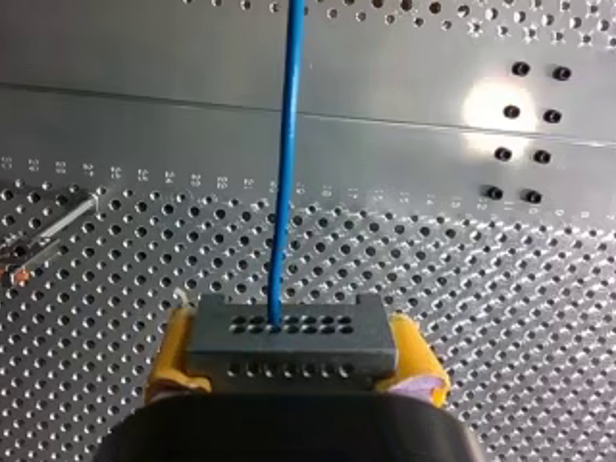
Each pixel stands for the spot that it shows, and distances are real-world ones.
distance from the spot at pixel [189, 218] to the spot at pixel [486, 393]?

29.0 centimeters

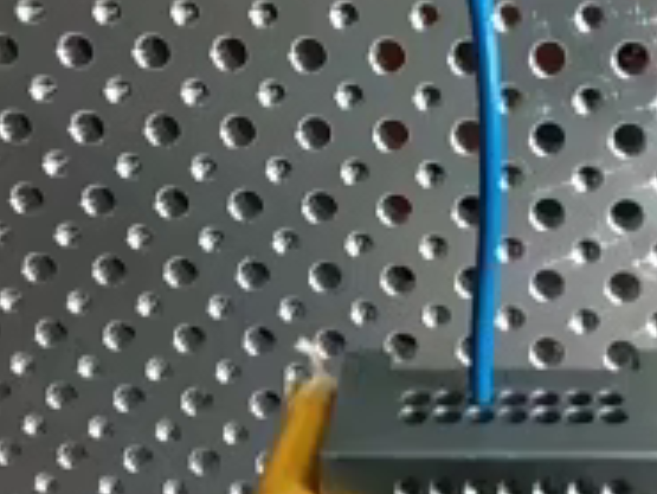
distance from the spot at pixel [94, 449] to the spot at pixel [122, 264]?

6.0 centimeters

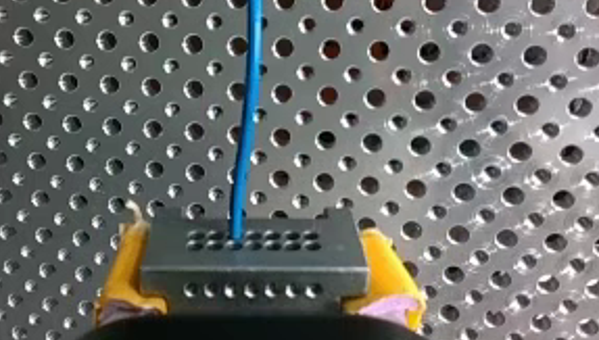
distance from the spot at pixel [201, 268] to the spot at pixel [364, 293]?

3.2 centimeters

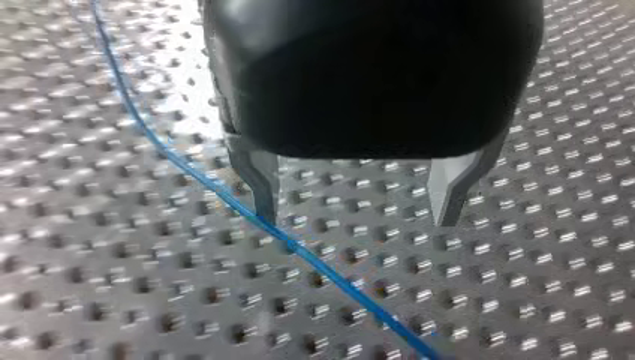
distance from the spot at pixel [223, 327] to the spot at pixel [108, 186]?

9.3 centimeters

